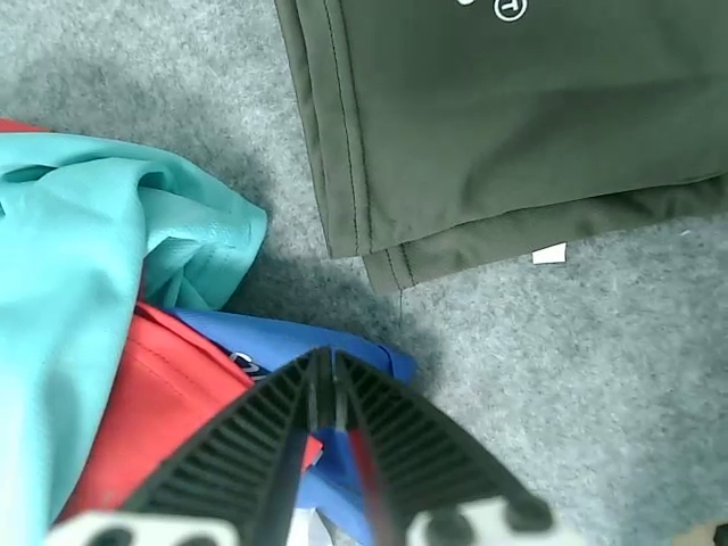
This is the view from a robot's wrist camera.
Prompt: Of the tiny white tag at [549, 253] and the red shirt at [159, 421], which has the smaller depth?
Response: the red shirt

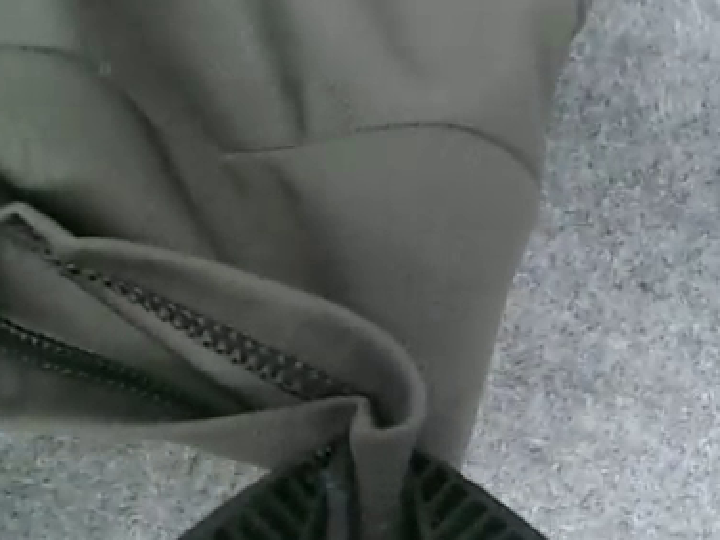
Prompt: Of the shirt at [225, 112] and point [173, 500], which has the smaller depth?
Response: the shirt at [225, 112]

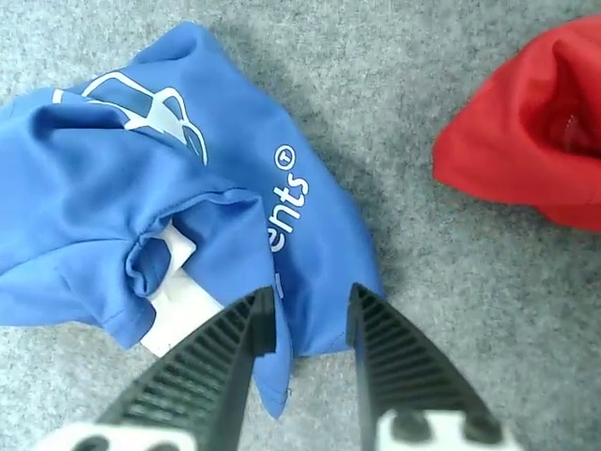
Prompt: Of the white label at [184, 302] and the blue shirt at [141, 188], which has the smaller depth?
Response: the blue shirt

